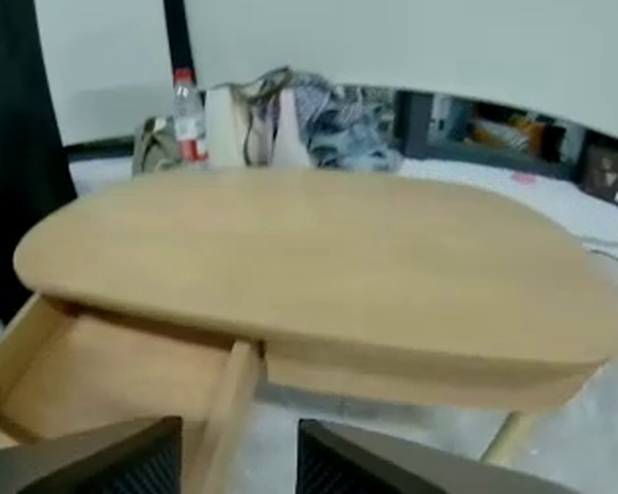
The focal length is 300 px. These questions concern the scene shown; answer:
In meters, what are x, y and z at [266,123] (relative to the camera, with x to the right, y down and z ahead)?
(-0.111, -0.356, 0.815)

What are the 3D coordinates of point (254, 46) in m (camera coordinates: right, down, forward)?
(-0.153, -0.678, 0.892)

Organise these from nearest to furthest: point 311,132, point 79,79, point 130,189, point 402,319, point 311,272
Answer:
point 402,319
point 311,272
point 130,189
point 311,132
point 79,79

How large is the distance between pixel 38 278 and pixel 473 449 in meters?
0.88

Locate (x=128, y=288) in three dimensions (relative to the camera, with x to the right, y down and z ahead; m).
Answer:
(-0.205, 0.046, 0.295)

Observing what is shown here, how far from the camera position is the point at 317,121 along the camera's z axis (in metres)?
0.74

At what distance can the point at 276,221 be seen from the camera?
445mm

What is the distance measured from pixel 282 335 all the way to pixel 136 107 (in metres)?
1.11

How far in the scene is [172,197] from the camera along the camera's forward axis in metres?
0.53

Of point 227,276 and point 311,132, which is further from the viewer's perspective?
point 311,132

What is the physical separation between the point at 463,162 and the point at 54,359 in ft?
4.22

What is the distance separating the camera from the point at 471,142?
1095 millimetres

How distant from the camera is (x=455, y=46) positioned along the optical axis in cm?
80.6

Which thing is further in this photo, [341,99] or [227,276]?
[341,99]

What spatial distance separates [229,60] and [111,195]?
685 millimetres

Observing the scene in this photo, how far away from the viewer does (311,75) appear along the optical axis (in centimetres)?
73.9

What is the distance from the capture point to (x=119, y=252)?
1.166ft

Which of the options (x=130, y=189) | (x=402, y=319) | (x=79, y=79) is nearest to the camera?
(x=402, y=319)

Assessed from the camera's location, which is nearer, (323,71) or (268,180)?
(268,180)

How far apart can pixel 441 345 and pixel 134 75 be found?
121.3 cm

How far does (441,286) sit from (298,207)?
257 millimetres

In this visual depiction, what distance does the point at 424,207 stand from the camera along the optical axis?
1.699ft

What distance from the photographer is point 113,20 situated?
777 mm
